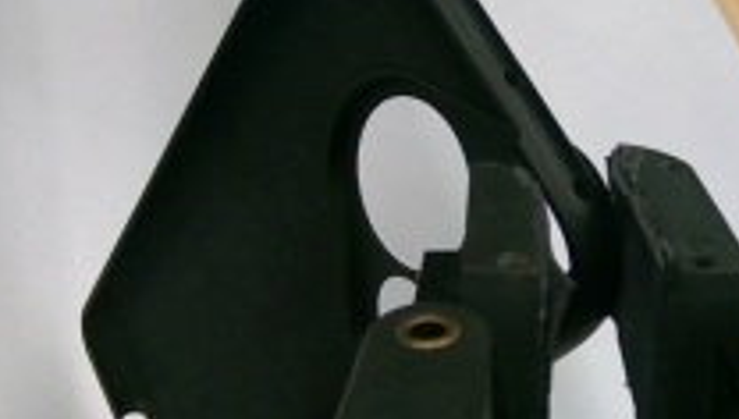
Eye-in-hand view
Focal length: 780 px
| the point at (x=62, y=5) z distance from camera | 0.334 m |
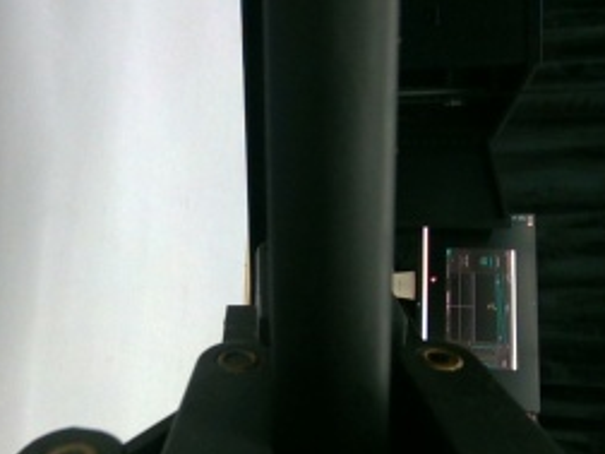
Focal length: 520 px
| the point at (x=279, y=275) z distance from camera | 0.056 m |
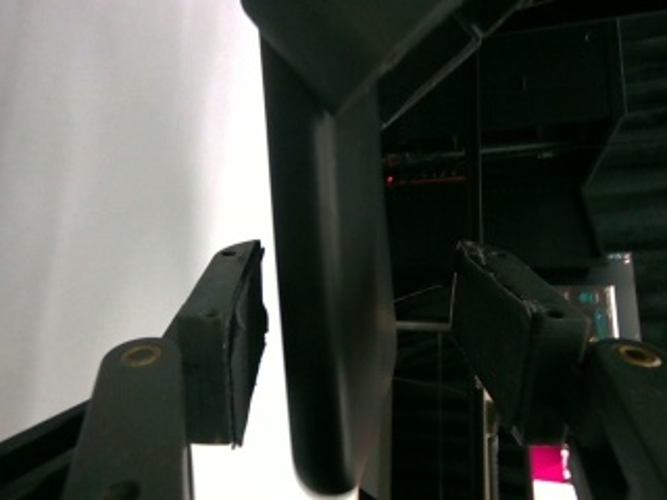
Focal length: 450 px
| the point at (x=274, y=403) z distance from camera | 0.296 m |
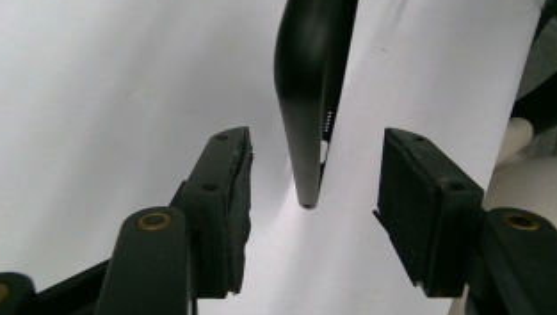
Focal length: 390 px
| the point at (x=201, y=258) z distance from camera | 0.081 m |
